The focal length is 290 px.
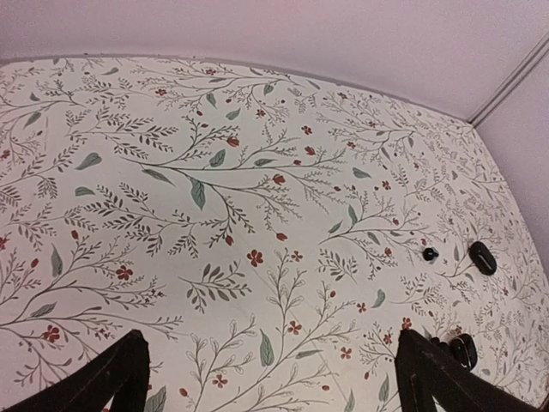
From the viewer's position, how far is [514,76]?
568 millimetres

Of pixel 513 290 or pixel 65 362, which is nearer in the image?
pixel 65 362

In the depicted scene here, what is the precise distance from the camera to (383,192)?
39.8 centimetres

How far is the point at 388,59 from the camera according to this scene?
0.512 meters

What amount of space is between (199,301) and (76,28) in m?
0.441

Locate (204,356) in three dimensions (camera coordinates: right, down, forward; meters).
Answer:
(-0.058, 0.133, 0.224)

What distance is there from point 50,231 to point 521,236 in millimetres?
848

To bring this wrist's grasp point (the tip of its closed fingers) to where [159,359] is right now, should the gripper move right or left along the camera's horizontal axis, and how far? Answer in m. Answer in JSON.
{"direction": "left", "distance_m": 0.094}

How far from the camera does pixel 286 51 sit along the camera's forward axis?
1.539 ft

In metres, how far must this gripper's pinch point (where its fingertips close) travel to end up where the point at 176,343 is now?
0.167

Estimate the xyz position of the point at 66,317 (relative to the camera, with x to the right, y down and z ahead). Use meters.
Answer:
(-0.178, 0.100, 0.197)

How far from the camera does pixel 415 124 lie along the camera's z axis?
21.44 inches

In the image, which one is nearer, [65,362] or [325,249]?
[65,362]

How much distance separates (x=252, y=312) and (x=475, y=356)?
0.303 m

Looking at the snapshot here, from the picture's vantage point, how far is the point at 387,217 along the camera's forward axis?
14.81 inches

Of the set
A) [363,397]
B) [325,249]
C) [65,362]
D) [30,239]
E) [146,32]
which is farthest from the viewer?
[146,32]

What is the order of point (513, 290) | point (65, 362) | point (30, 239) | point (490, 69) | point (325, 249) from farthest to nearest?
1. point (490, 69)
2. point (513, 290)
3. point (325, 249)
4. point (30, 239)
5. point (65, 362)

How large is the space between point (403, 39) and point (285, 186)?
40.2 cm

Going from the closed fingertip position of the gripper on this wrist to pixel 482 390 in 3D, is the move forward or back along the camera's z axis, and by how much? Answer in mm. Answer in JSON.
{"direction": "back", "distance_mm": 44}

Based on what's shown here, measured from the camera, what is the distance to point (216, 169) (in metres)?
0.326

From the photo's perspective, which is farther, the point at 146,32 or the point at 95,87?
the point at 146,32

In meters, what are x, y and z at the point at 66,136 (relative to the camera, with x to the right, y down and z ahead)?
(-0.243, -0.078, 0.282)

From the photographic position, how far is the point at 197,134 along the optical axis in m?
0.344

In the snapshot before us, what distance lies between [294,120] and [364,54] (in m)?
0.234

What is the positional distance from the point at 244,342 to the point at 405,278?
21.7cm

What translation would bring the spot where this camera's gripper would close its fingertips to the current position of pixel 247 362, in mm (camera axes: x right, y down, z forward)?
(-22, 90, 139)

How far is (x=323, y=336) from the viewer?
10.48 inches
